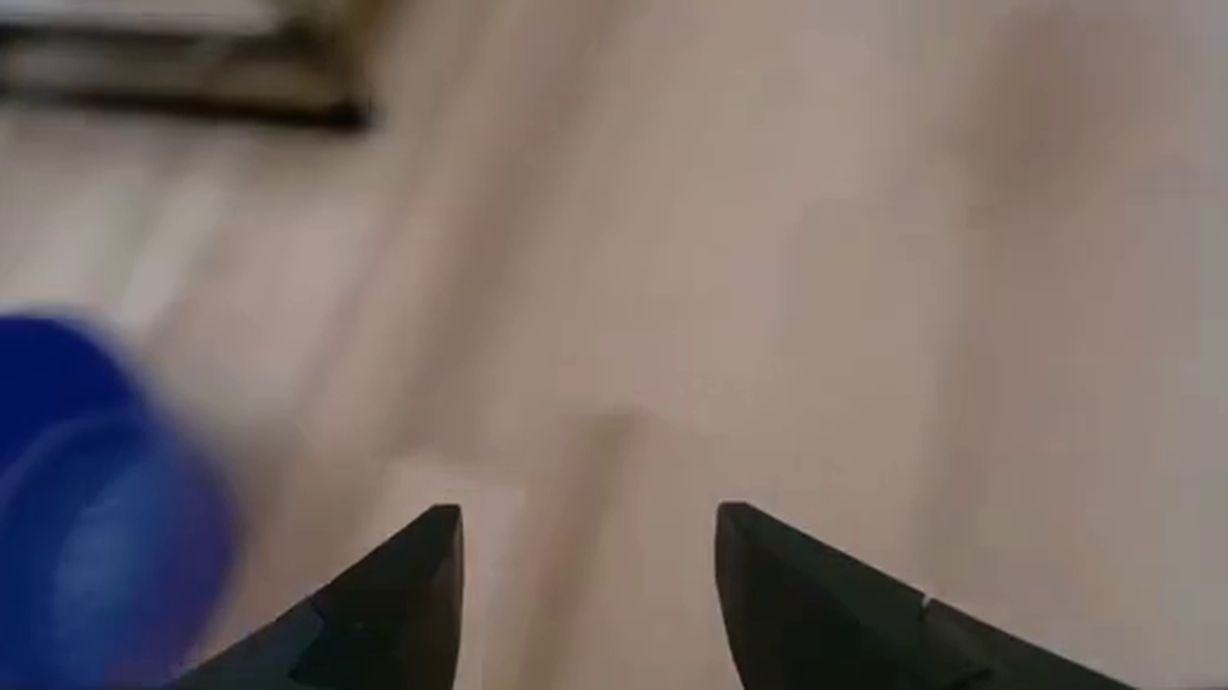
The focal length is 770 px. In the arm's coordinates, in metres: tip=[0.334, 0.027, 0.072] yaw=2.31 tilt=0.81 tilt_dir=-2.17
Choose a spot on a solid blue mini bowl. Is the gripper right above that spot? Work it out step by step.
Solid blue mini bowl: pixel (8, 554)
Where the gripper would land: (651, 634)
Offset right in the picture ≈ -0.195 m
Offset up in the picture ≈ 0.031 m
Picture right, in the arm's axes = (cos(yaw), sin(yaw)) = (cos(2.31), sin(2.31)) = (-0.674, 0.739)
Picture up, in the arm's axes = (-sin(yaw), cos(yaw)) = (-0.739, -0.674)
Move = offset right × picture right + offset up × picture up = -0.195 × (-0.674, 0.739) + 0.031 × (-0.739, -0.674) = (0.109, -0.165) m
New position = tip + move = (0.334, 0.027) + (0.109, -0.165) = (0.443, -0.138) m
Distance to move = √(0.109² + (-0.165)²) = 0.198 m
Lined up (within 0.02 m)? 0.198 ≥ 0.02, so no
